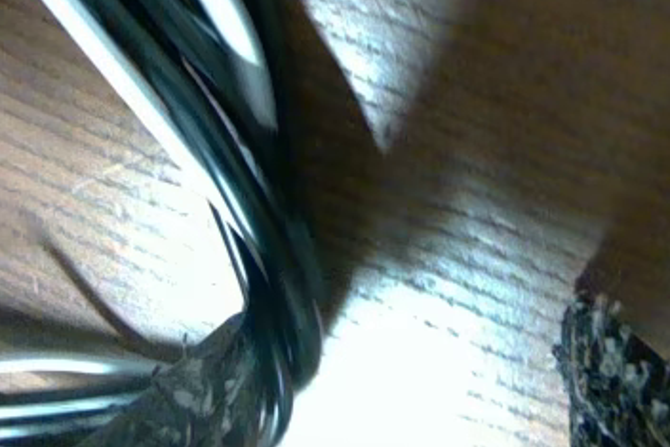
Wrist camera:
[INFO] depth at the wood grain located at 655,18: 0.078 metres.
[INFO] tool-frame planar TCP move to the wood grain located at 655,18: 0.032 metres to the right / 0.054 metres up.
